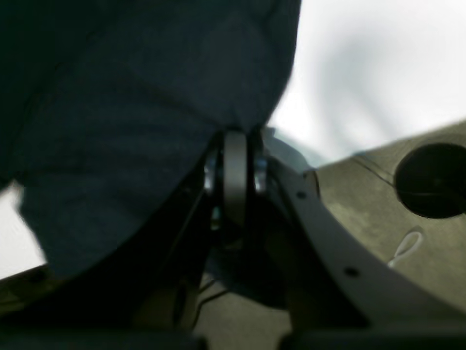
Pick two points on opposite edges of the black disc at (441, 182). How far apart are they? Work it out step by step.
True span ≈ 21.4 cm
Edge pixels: (441, 143), (441, 218)
Apparent span = 218 − 143 = 75 px
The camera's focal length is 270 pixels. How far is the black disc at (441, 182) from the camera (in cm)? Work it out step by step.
Depth = focal length × true span / apparent span = 270 × 21.4 / 75 = 77.0 cm
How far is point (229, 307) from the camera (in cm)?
114.5
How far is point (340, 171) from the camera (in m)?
0.822
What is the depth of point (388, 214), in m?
0.818
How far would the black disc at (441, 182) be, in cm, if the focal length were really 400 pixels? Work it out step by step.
Depth = focal length × true span / apparent span = 400 × 21.4 / 75 = 114.1 cm
